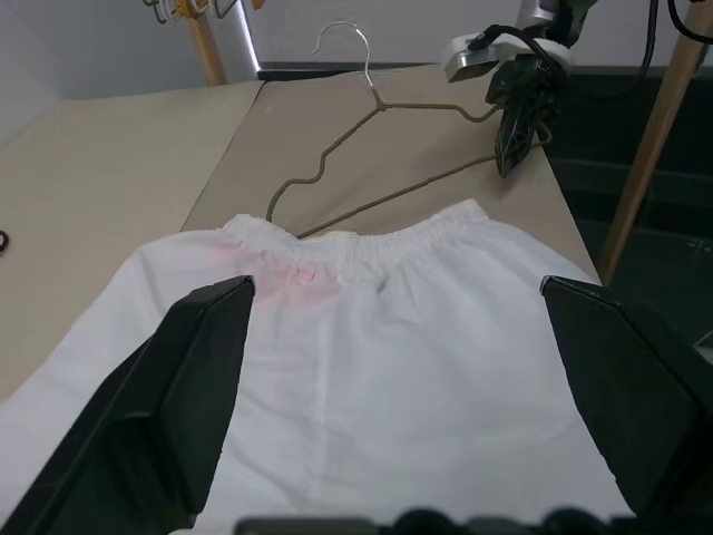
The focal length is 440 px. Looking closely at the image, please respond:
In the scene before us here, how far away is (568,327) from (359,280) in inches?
10.93

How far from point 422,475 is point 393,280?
0.512ft

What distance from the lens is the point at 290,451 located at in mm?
271

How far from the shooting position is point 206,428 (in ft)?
0.242

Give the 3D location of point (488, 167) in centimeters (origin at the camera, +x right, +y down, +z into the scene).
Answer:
(14.3, -10.9, 48.0)

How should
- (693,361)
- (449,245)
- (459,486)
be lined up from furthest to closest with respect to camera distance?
(449,245)
(459,486)
(693,361)

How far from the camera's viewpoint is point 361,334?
32.9 centimetres

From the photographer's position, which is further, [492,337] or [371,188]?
[371,188]

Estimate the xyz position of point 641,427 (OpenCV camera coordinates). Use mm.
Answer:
(46, 26, 70)

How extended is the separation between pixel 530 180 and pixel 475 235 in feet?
0.408

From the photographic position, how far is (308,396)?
0.296 m

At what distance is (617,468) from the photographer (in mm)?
76

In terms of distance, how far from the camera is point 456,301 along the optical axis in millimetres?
343

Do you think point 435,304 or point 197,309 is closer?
point 197,309

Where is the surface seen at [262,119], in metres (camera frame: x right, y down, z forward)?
(-0.140, -0.220, 0.654)

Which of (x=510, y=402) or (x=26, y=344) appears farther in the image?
(x=26, y=344)

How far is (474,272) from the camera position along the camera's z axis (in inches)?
14.08

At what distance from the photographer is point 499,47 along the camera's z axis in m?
0.396

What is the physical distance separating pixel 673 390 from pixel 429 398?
0.237 m

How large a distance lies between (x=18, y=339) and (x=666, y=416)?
1.593 ft

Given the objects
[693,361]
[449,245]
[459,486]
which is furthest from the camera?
[449,245]

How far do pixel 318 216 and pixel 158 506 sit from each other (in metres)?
0.403

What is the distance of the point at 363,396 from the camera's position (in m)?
0.294
